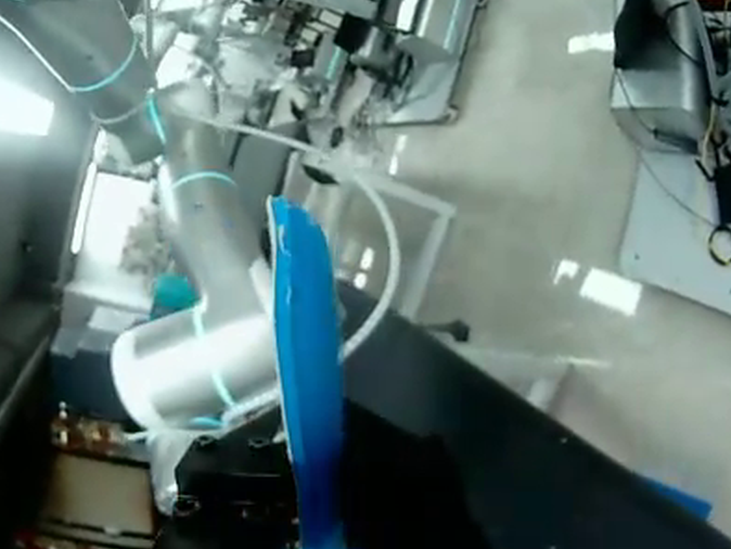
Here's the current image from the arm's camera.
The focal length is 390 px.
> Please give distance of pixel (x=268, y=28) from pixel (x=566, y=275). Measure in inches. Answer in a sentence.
A straight line from pixel (x=268, y=28) to pixel (x=566, y=275) would be 141.4 inches long.
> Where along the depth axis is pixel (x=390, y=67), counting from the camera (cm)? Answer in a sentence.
Seen from the camera, pixel (x=390, y=67) lies at a depth of 201.7 centimetres.
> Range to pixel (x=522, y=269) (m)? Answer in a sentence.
Measured from the camera, pixel (x=522, y=269) is 1.225 metres away.
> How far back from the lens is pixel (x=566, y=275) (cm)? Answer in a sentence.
Pixel (x=566, y=275) sits 106.9 centimetres from the camera.
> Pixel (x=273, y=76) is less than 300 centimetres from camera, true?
no
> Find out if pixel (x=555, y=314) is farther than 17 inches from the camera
yes
